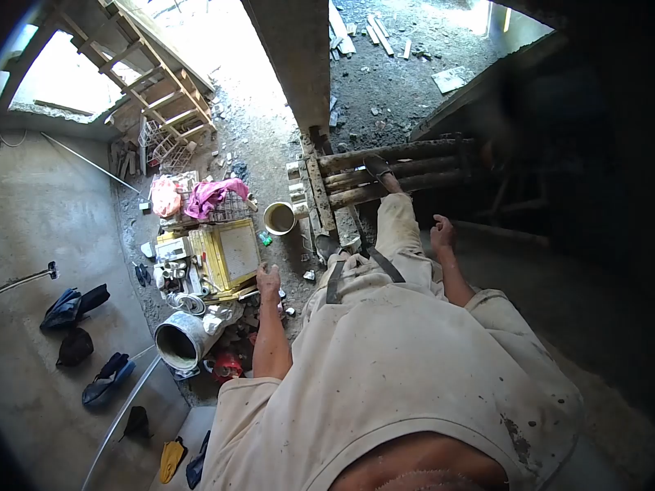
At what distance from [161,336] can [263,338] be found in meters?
2.56

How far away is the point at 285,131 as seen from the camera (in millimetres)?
2671

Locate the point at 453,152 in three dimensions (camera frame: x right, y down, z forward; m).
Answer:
(0.737, -0.556, 1.283)

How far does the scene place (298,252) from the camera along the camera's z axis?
275.1 cm

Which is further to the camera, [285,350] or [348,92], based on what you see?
[348,92]

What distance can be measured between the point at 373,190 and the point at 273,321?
99.8 centimetres

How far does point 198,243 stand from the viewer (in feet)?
7.22

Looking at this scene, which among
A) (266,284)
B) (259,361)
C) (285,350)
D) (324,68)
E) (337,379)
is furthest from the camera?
(324,68)

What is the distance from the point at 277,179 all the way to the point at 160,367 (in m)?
3.03

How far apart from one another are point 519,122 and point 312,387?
6.160 ft

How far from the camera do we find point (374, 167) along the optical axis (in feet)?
3.92

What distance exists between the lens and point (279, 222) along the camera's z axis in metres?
2.61

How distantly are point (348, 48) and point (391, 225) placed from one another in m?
3.16

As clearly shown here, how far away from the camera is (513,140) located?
4.040ft

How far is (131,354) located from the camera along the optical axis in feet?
7.51

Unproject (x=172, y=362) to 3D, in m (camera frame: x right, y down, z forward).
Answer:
(-1.767, 1.293, 2.214)

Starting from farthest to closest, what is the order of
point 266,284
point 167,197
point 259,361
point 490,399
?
point 167,197 > point 266,284 > point 259,361 > point 490,399

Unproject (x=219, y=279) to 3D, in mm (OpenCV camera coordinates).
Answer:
(-1056, 326, 2295)

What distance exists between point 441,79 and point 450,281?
340.0 centimetres

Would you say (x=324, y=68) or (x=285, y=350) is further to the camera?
(x=324, y=68)

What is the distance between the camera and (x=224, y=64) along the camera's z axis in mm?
2573

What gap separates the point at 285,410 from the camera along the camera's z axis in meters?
0.22

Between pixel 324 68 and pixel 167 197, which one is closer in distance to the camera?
pixel 324 68
